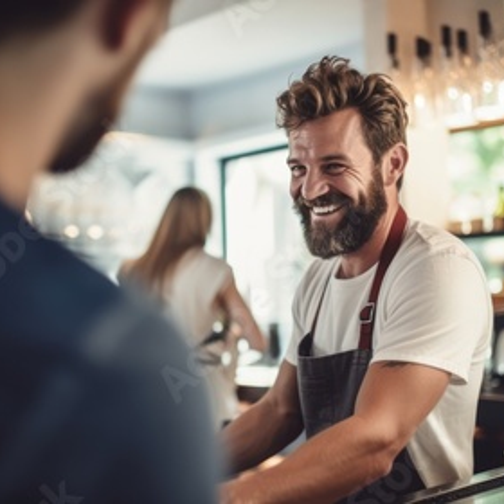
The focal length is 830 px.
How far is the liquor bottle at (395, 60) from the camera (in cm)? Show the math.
Edges: (390, 31), (396, 82)
Physical size ≈ 23.7 cm
Size in the image = sqrt((396 - 390)^2 + (82 - 31)^2) = 51 px
Depth = focal length * physical size / size in the image = 830 * 23.7 / 51 = 385.7 cm
